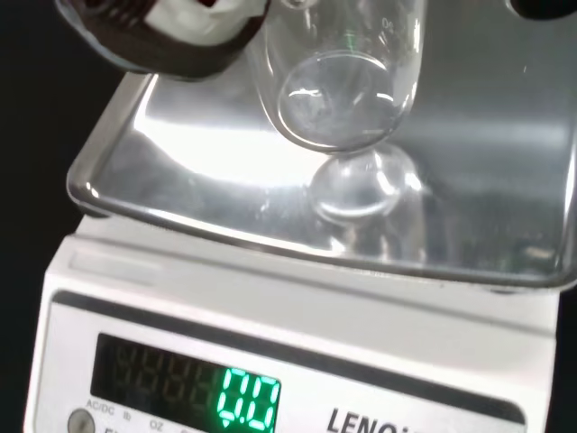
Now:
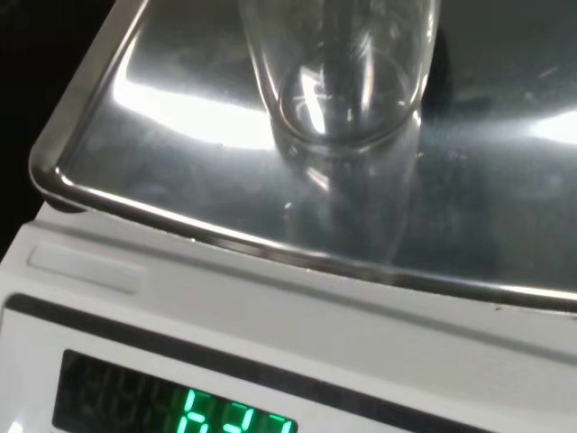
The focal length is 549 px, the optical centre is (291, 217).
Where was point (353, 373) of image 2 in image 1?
[328, 340]
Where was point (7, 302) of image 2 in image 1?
[53, 297]
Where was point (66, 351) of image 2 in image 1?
[100, 334]
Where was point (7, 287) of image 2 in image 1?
[53, 285]
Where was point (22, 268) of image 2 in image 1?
[65, 270]
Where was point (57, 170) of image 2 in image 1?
[88, 185]
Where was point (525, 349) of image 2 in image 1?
[469, 314]
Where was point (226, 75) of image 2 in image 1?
[223, 105]
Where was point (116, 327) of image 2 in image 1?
[138, 312]
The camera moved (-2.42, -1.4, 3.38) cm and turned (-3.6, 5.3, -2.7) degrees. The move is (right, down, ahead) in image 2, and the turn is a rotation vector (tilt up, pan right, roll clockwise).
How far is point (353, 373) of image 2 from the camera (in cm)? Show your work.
In image 1: (328, 340)
Lens distortion: small
With the camera's turn undone = (328, 340) rotated by (3.6, -5.3, 2.7) degrees = (272, 304)
Shift in x = 272 - 353 = -81 px
Pixels from centre = 272 - 291 = -19 px
Depth = (focal length * move right - pixels from centre * move ahead) / shift = (549 * (-2.42) - (-19) * 3.38) / (-81) = (-1328.58 - (-64.22)) / (-81) = -1264.36 / (-81) = 15.6 cm
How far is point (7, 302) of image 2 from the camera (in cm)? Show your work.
In image 1: (53, 297)
Lens distortion: small
With the camera's turn undone = (53, 297) rotated by (3.6, -5.3, 2.7) degrees = (-11, 252)
Shift in y = 252 - 302 = -50 px
Pixels from centre = 252 - 217 = 35 px
Depth = (focal length * move down - pixels from centre * move ahead) / shift = (549 * (-1.4) - 35 * 3.38) / (-50) = (-768.6 - 118.3) / (-50) = -886.9 / (-50) = 17.7 cm
